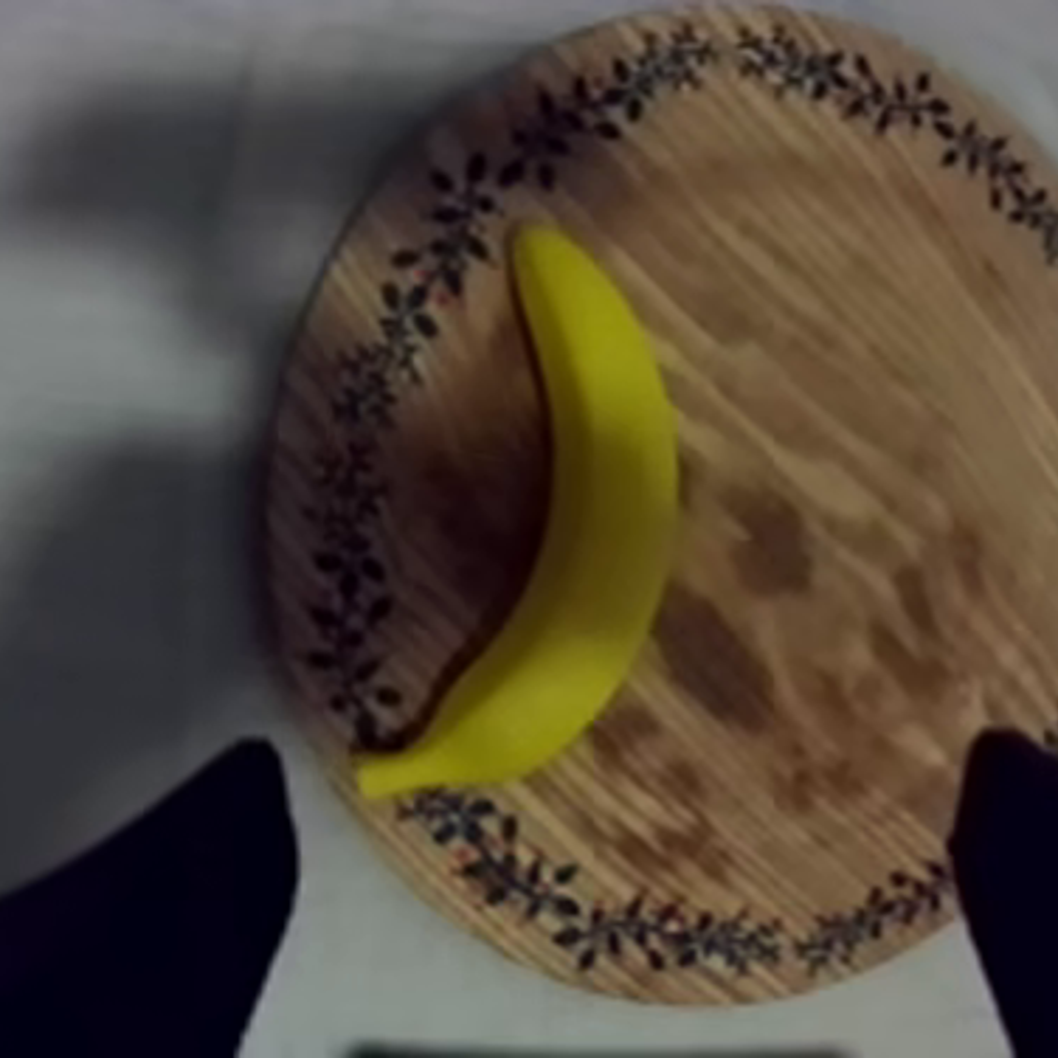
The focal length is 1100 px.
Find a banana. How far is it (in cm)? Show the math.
Pixel: (595, 536)
Endpoints: (474, 786), (624, 296)
Span in the image = sqrt((624 - 474)^2 + (786 - 296)^2) = 512 px
True span ≈ 12.5 cm
Depth = focal length * true span / span in the image = 1100 * 12.5 / 512 = 26.9 cm
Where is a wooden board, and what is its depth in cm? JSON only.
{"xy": [904, 423], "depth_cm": 33.1}
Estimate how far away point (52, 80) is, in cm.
22.3
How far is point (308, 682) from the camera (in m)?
0.258
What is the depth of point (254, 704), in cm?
26.2
